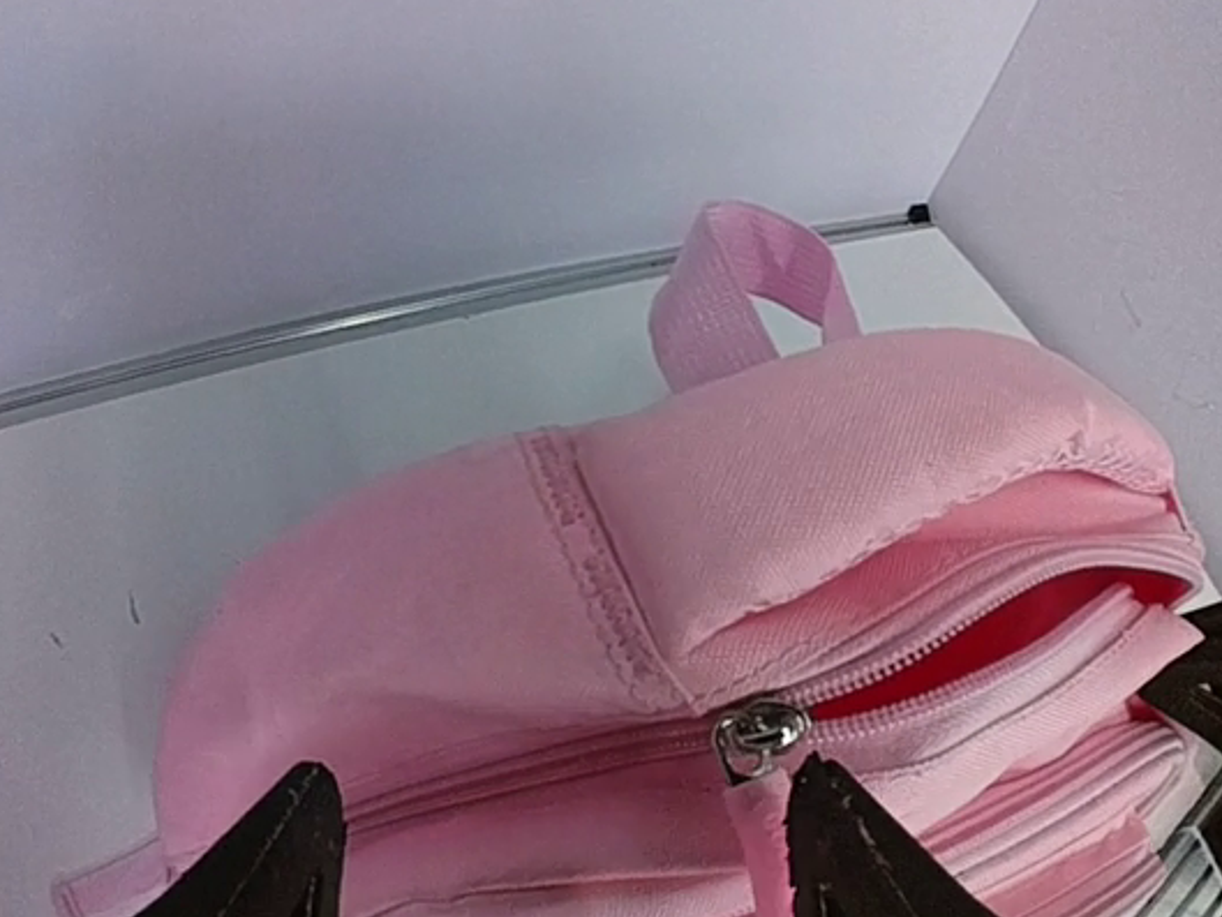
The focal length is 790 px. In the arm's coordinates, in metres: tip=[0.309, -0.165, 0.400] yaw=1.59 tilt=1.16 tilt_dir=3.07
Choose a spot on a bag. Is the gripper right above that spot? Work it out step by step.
Bag: pixel (902, 553)
Where the gripper would land: (536, 835)
Offset right in the picture ~ 0.051 m
Offset up in the picture ~ 0.036 m
Picture right, in the arm's axes = (cos(yaw), sin(yaw)) = (cos(1.59), sin(1.59)) = (-0.019, 1.000)
Picture up, in the arm's axes = (-sin(yaw), cos(yaw)) = (-1.000, -0.019)
Move = offset right * picture right + offset up * picture up = 0.051 * (-0.019, 1.000) + 0.036 * (-1.000, -0.019) = (-0.037, 0.050) m
Target = tip + move = (0.309, -0.165) + (-0.037, 0.050) = (0.272, -0.115) m
Distance to move = sqrt((-0.037)**2 + 0.050**2) = 0.062 m
Lined up (within 0.02 m)? 0.062 >= 0.02, so no
